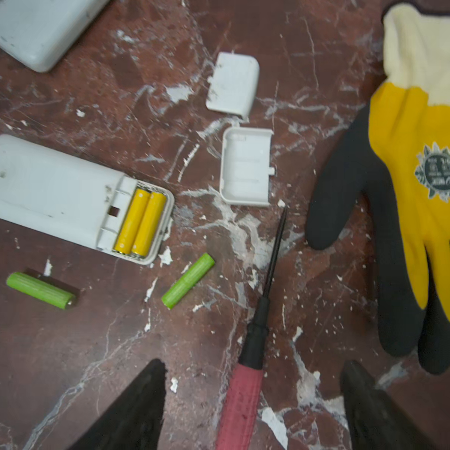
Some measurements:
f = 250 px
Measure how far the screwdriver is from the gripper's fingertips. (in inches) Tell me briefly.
Around 3.0 in to the screwdriver.
